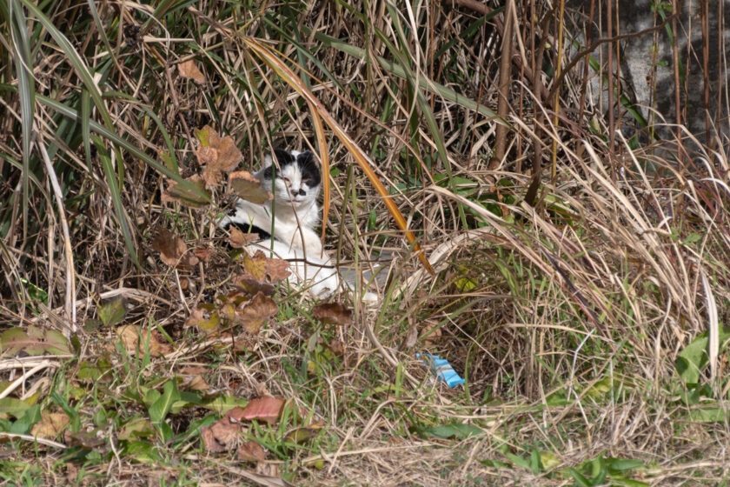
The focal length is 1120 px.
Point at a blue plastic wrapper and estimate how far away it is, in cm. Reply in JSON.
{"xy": [441, 369], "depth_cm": 188.8}
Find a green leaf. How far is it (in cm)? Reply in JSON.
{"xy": [449, 430], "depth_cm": 169.2}
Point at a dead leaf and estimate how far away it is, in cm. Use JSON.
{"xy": [216, 155], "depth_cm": 183.5}
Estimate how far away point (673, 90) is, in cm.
281.1
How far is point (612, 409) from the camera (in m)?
1.67
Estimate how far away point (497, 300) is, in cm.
195.1
